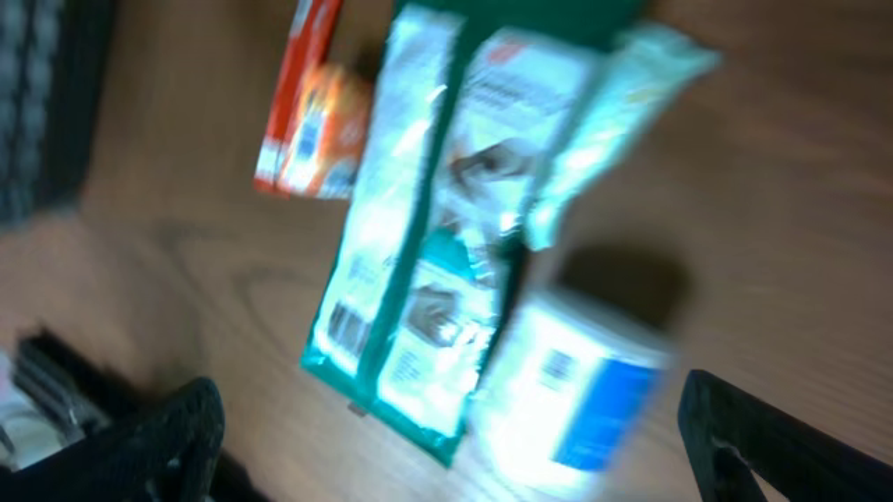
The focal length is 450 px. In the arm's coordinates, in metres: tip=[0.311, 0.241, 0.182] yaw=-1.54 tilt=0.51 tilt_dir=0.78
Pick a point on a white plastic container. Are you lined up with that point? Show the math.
White plastic container: pixel (581, 361)
Going straight down, the gripper lands at: (541, 307)
Error right in the picture ≈ 0.019 m
Error up in the picture ≈ -0.022 m
Picture right, in the arm's axes = (cos(yaw), sin(yaw)) = (cos(-1.54), sin(-1.54)) = (0.031, -1.000)
Picture up, in the arm's axes = (-sin(yaw), cos(yaw)) = (1.000, 0.031)
Move = error right × picture right + error up × picture up = 0.019 × (0.031, -1.000) + (-0.022) × (1.000, 0.031) = (-0.021, -0.020) m
Goal = tip + move = (0.311, 0.241) + (-0.021, -0.020) = (0.290, 0.221) m
Length of the move = √((-0.021)² + (-0.020)²) = 0.029 m
Lined up (within 0.02 m)? 0.029 ≥ 0.02, so no
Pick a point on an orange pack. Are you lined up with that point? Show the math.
Orange pack: pixel (329, 120)
Going straight down, the gripper lands at: (541, 307)
Error right in the picture ≈ -0.128 m
Error up in the picture ≈ 0.100 m
Picture right, in the arm's axes = (cos(yaw), sin(yaw)) = (cos(-1.54), sin(-1.54)) = (0.031, -1.000)
Picture up, in the arm's axes = (-sin(yaw), cos(yaw)) = (1.000, 0.031)
Move = error right × picture right + error up × picture up = -0.128 × (0.031, -1.000) + 0.100 × (1.000, 0.031) = (0.096, 0.131) m
Goal = tip + move = (0.311, 0.241) + (0.096, 0.131) = (0.407, 0.372) m
Length of the move = √(0.096² + 0.131²) = 0.162 m
Lined up (within 0.02 m)? 0.162 ≥ 0.02, so no
